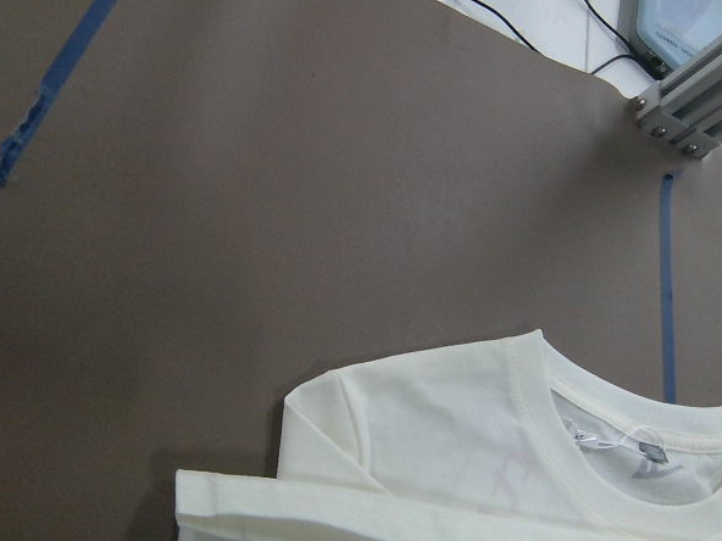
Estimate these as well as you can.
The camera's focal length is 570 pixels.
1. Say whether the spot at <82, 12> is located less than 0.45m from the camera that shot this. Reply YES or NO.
YES.
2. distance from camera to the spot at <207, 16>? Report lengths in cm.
I'd say 33cm.
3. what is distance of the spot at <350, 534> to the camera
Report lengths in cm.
Somewhere near 24cm.
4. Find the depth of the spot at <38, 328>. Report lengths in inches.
Maybe 9in.
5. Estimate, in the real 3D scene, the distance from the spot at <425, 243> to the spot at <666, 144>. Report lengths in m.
It's about 0.25m.
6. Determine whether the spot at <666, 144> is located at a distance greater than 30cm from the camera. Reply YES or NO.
YES.
